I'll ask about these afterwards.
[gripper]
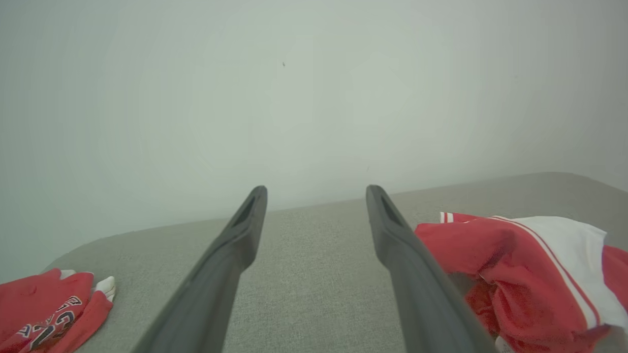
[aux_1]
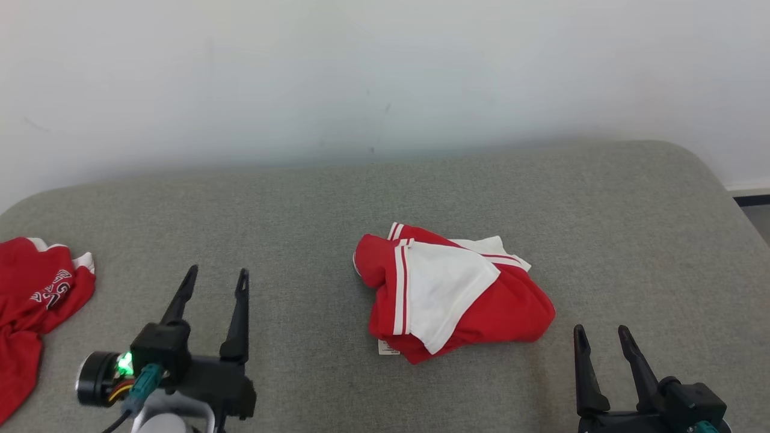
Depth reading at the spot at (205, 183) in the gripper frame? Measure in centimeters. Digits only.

55.5

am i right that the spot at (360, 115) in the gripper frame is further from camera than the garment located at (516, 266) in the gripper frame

yes

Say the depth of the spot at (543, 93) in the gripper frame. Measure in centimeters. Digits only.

63.7

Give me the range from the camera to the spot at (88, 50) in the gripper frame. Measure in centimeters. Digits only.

43.0

